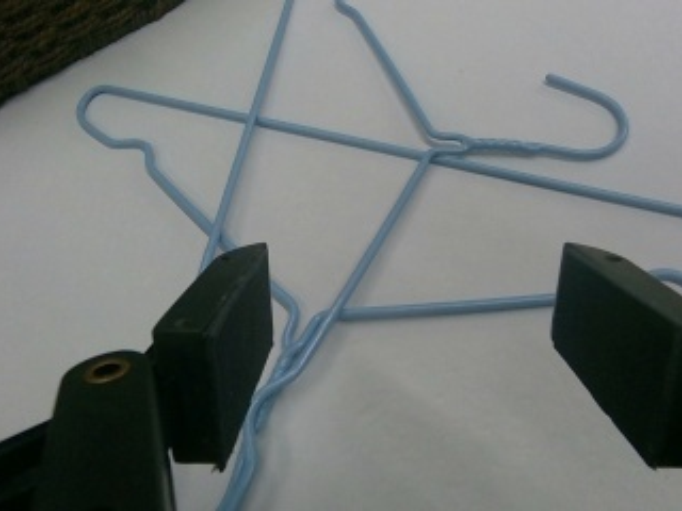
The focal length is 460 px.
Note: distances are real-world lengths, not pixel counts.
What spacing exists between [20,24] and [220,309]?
12.30 inches

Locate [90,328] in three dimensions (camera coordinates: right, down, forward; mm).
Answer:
(-114, 34, 218)

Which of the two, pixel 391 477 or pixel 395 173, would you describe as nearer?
pixel 391 477

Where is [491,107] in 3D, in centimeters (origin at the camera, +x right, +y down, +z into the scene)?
(8.3, -8.1, 24.9)

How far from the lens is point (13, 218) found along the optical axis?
0.259 metres

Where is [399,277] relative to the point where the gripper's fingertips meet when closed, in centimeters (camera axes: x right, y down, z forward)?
(1.0, 0.4, 9.4)

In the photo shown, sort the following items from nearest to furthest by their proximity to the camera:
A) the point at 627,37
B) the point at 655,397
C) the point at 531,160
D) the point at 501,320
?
the point at 655,397 → the point at 501,320 → the point at 531,160 → the point at 627,37

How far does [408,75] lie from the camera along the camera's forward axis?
0.271m

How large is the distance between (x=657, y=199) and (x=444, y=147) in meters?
0.103

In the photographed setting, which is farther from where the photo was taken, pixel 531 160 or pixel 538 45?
pixel 538 45

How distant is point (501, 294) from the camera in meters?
0.194

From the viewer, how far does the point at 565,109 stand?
0.240 meters

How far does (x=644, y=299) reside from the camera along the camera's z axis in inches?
2.77

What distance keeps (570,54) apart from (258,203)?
19.8cm

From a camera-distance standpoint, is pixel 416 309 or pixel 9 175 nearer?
pixel 416 309

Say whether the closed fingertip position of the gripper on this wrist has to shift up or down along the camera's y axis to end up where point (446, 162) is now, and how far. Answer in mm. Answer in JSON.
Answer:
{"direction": "up", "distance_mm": 53}

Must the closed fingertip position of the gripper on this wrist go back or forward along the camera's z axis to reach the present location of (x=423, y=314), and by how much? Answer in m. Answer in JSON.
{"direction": "forward", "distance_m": 0.083}

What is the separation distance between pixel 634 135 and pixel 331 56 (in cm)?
17.8

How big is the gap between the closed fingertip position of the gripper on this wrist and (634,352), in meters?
0.052

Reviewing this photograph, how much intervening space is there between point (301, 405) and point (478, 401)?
6.9cm

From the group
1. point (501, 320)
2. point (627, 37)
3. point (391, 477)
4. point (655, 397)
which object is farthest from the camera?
point (627, 37)

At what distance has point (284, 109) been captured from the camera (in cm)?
27.1

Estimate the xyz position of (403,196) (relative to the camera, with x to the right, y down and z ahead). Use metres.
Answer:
(0.031, -0.028, 0.224)

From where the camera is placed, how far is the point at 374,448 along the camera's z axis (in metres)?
0.172

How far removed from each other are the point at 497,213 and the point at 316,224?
0.284 feet

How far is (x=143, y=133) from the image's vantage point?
10.95 inches

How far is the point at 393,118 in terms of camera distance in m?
0.255
